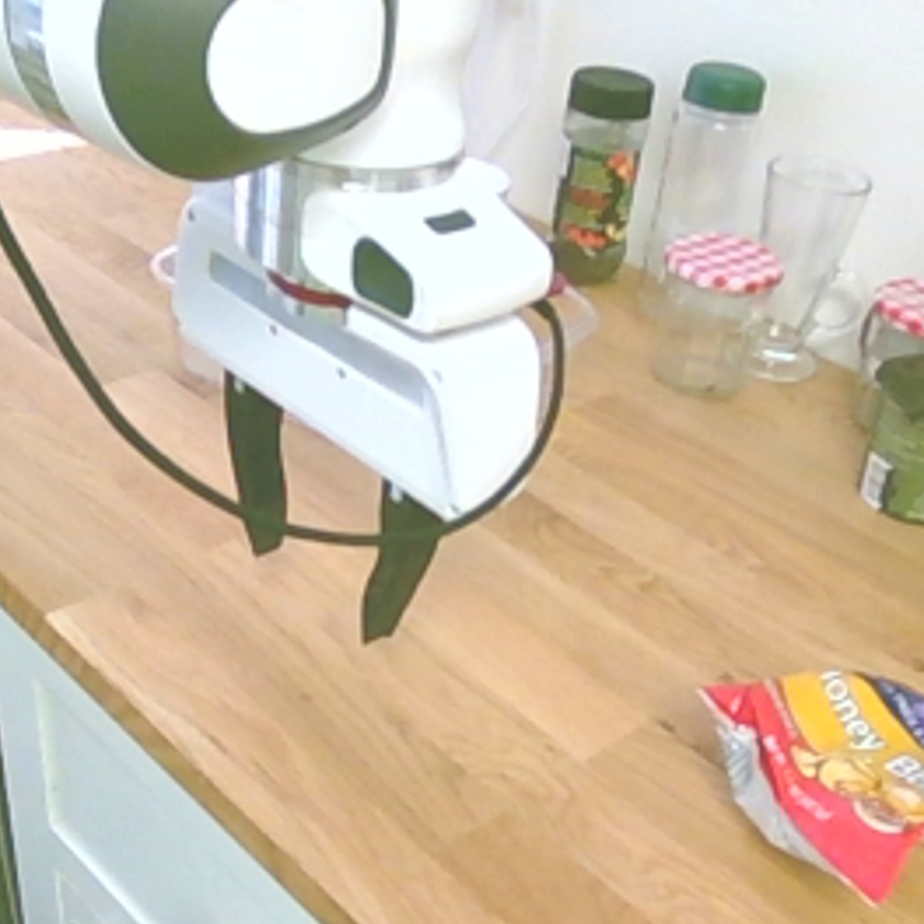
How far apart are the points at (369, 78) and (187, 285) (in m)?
0.20
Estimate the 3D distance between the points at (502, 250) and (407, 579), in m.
0.16
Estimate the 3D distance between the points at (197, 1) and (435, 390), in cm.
16.9
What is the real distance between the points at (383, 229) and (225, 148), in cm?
8.7
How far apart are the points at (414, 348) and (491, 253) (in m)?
0.04
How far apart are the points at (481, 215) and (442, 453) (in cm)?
9.0
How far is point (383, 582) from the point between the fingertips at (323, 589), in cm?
6.5
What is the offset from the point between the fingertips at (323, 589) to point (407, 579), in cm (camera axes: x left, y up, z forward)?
-4.1, 0.3, -5.0
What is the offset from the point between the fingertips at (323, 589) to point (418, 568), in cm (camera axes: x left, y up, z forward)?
-4.6, 0.8, -5.0
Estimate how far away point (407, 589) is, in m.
0.61
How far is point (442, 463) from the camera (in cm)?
52.7
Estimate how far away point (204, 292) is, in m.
0.61
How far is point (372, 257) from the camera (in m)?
0.49
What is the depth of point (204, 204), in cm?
58.3
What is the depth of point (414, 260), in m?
0.48
